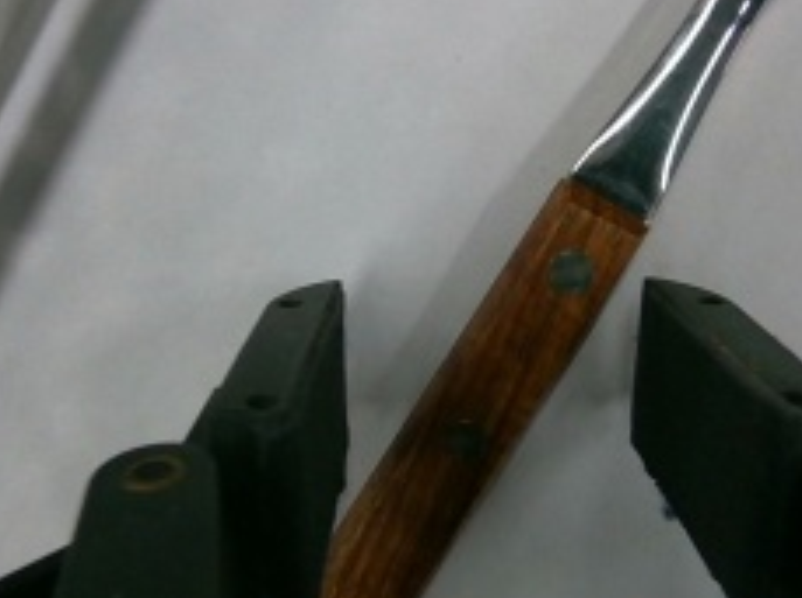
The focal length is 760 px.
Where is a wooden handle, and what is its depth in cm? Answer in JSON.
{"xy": [530, 323], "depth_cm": 10.1}
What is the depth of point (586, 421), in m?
0.11
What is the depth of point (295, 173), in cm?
11.0
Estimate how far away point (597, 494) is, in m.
0.11
